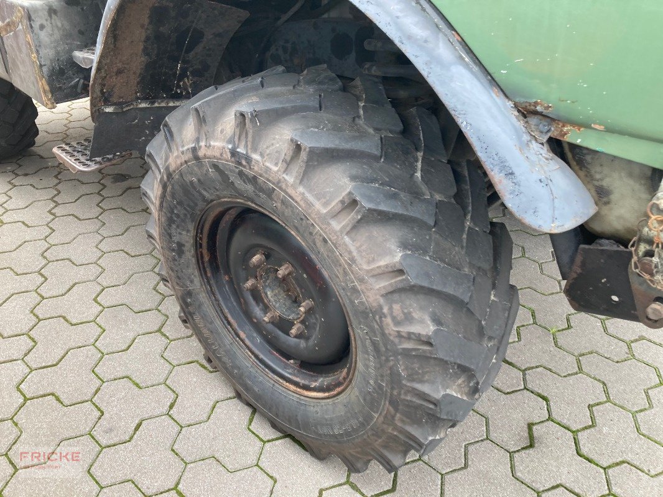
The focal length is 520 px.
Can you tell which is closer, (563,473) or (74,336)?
(563,473)

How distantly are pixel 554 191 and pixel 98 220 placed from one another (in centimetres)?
291

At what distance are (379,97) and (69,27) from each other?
5.09 feet

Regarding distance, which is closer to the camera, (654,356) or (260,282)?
(260,282)

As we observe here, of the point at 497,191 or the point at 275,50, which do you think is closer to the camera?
the point at 497,191

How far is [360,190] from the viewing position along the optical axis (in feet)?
4.11

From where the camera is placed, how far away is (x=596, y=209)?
49.1 inches

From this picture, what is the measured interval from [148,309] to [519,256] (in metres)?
2.05

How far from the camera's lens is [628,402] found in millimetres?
2184

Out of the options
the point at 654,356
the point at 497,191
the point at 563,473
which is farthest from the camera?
the point at 654,356

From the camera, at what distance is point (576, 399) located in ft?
7.22

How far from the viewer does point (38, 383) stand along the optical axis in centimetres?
225

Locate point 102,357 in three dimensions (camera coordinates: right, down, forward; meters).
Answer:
(-1.04, 0.50, 2.37)

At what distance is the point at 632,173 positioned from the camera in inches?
48.0

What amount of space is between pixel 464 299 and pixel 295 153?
564 mm

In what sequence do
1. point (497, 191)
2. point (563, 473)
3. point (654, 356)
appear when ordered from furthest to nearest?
point (654, 356), point (563, 473), point (497, 191)

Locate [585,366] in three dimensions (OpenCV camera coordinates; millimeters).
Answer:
(1146, 535, 2352)

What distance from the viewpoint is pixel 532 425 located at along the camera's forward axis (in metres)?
2.09

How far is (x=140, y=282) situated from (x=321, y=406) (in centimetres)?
149

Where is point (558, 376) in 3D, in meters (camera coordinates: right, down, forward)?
(1.00, 0.57, 2.31)

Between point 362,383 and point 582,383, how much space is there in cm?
127

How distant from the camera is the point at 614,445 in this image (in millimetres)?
2016

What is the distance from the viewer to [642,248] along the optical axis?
1.15 meters
